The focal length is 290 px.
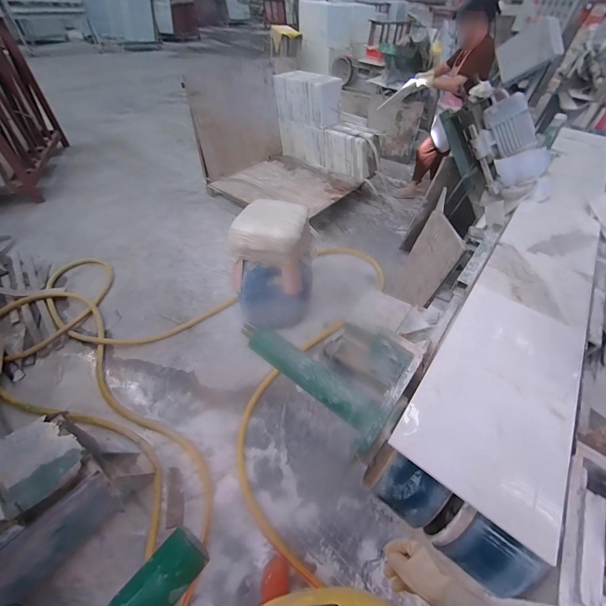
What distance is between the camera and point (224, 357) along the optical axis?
1.563 metres

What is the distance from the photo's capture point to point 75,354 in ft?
4.787

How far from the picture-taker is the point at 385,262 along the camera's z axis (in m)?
2.073

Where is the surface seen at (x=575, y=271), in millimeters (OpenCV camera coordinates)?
(901, -104, 961)

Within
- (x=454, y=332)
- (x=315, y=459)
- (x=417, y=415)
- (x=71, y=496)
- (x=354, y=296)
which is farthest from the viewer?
(x=354, y=296)

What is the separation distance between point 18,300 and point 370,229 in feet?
7.640

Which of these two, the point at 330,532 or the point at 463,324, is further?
the point at 330,532

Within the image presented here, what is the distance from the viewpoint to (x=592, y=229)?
44.52 inches

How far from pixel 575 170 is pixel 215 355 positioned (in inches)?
85.46

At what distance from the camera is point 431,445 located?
630 mm

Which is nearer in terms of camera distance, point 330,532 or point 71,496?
point 71,496

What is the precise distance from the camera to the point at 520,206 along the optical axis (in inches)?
48.60

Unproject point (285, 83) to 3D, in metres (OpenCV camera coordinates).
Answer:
(-0.136, -1.727, 2.284)

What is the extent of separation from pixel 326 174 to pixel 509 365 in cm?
215.7

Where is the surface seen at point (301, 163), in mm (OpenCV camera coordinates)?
(-16, -1220, 2552)

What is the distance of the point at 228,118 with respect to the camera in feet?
7.241

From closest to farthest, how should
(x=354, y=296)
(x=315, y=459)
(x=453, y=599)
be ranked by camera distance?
1. (x=453, y=599)
2. (x=315, y=459)
3. (x=354, y=296)

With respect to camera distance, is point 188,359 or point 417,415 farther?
point 188,359

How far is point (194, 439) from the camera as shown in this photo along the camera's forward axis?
126.3cm

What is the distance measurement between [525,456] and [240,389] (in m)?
1.149

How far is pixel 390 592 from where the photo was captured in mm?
963

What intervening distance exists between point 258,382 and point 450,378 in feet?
3.206

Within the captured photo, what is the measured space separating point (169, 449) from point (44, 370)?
757mm
